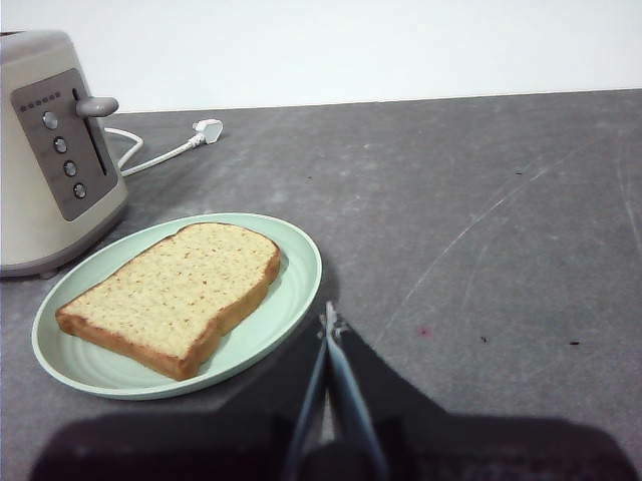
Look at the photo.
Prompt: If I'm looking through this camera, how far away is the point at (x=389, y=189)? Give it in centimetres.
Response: 47.1

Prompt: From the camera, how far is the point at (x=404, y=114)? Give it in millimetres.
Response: 671

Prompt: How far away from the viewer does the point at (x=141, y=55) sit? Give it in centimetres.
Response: 74.9

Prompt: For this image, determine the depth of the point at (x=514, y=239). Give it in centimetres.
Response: 37.0

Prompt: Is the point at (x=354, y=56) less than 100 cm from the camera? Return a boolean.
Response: True

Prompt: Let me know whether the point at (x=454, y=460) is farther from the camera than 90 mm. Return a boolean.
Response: False

